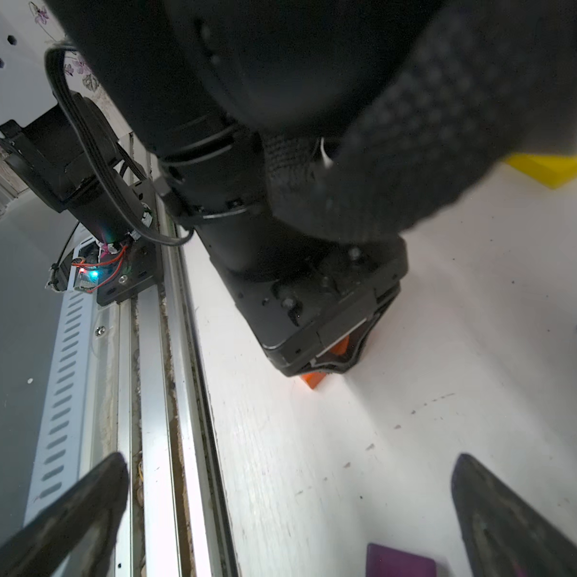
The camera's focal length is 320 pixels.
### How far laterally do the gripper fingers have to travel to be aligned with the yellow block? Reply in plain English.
Just about 19.4 centimeters right.

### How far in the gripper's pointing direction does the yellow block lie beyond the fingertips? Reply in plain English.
18.9 centimeters along the approach axis.

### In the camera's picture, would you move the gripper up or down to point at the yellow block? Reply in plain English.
Shift up, then it points at the yellow block.

